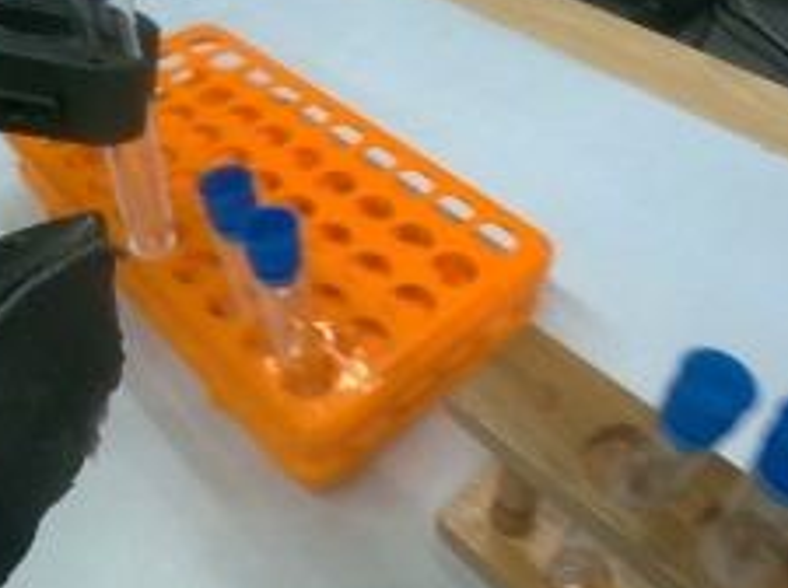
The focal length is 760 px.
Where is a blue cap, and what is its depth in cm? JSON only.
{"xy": [712, 393], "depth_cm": 15.1}
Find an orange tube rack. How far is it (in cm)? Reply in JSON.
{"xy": [429, 264], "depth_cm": 28.2}
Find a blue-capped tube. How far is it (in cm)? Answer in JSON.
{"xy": [271, 229], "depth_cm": 20.6}
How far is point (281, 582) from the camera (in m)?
0.24
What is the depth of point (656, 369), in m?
0.30
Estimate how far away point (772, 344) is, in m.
0.31
